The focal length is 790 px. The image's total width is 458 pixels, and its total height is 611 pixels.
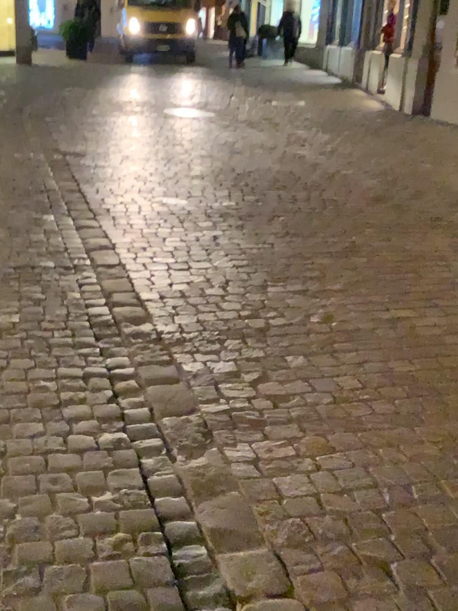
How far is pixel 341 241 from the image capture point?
4699 mm

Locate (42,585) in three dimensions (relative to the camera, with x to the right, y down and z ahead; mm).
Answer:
(-427, 639, 1804)

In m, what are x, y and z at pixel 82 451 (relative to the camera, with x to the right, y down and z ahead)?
(-0.44, 0.44, 2.36)

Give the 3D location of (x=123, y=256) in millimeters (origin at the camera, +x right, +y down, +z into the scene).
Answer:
(-565, -263, 4187)

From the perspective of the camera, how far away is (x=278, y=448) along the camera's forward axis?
2472mm

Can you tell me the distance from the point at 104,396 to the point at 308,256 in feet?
6.50

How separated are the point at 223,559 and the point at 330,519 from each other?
1.13 ft

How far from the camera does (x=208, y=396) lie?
9.11ft

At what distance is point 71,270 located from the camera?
390 cm

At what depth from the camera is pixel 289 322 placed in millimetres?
3469

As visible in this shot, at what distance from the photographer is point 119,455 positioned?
236cm

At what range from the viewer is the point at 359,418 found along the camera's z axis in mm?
2687

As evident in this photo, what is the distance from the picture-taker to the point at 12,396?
263cm

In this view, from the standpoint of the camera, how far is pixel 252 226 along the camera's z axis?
4872mm
